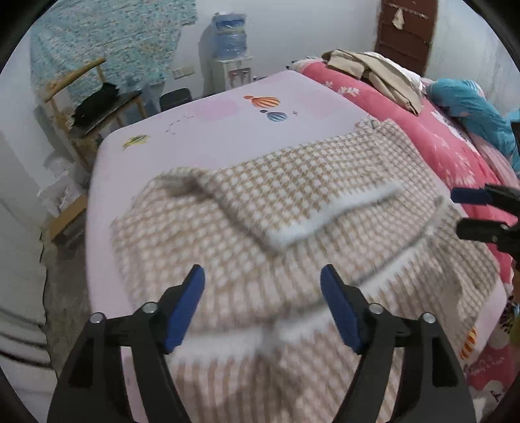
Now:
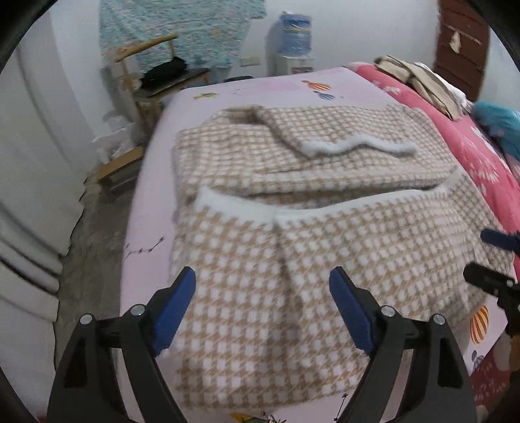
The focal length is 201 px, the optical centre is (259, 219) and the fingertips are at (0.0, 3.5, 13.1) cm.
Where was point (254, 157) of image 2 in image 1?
[211, 263]
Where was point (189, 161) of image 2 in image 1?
[135, 271]
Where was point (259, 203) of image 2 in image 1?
[234, 333]
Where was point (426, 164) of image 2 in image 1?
[411, 205]
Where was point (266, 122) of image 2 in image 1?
[213, 194]
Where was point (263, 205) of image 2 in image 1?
[240, 335]
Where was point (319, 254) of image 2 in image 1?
[313, 375]
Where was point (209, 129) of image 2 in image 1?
[144, 218]
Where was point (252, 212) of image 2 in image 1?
[230, 349]
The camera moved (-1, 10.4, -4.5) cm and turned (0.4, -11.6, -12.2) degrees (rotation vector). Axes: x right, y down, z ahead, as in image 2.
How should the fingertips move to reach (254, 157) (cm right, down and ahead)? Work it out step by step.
Match in image 1: (211, 263)
Lens distortion: small
Corrected for the turn = (211, 263) rotated by (-0.4, 11.6, 12.2) degrees = (244, 257)
Disparity in y = 257 - 157 = 100 px
Pixels from centre = 257 - 219 = 38 px
Depth = (focal length * move down - pixels from centre * move ahead) / disparity = (201 * 10.4 - 38 * (-4.5)) / 100 = (2090.4 - (-171)) / 100 = 2261.4 / 100 = 22.6 cm
Right of the camera: about -0.6 cm
Down from the camera: about -7.2 cm
Offset = (right, down, depth) - fingertips = (-0.6, -7.2, 22.6) - (0.0, 3.5, 13.1) = (-0.6, -10.7, 9.5) cm
Is that point where the fingertips would close? no
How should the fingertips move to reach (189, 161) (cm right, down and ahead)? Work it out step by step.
Match in image 1: (135, 271)
Lens distortion: too large to triangulate
Estimated depth: about 23.6 cm
Right of the camera: about -8.9 cm
Down from the camera: about -7.3 cm
Offset = (right, down, depth) - fingertips = (-8.9, -7.3, 23.6) - (0.0, 3.5, 13.1) = (-8.9, -10.8, 10.5) cm
Is that point where the fingertips would close? no
